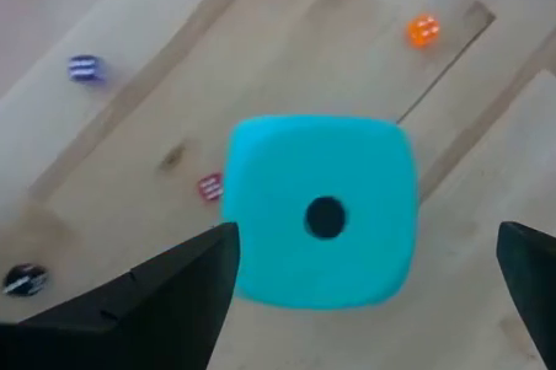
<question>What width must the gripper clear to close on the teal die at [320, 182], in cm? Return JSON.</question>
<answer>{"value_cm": 7.9}</answer>
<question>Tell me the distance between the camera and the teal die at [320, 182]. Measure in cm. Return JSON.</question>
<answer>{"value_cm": 15.8}</answer>
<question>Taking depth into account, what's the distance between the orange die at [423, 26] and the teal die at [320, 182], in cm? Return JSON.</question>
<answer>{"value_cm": 12.9}</answer>
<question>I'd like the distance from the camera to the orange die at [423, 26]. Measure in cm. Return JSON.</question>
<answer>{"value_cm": 23.3}</answer>
